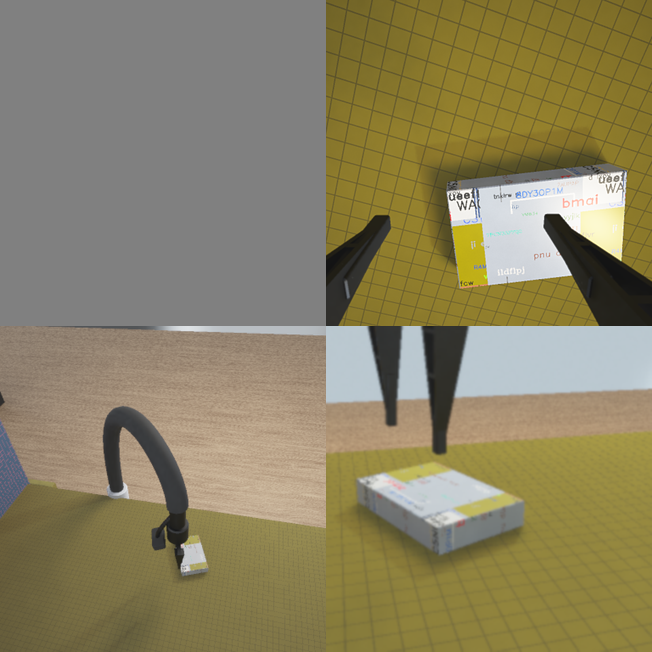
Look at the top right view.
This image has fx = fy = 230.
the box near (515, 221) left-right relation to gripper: Right
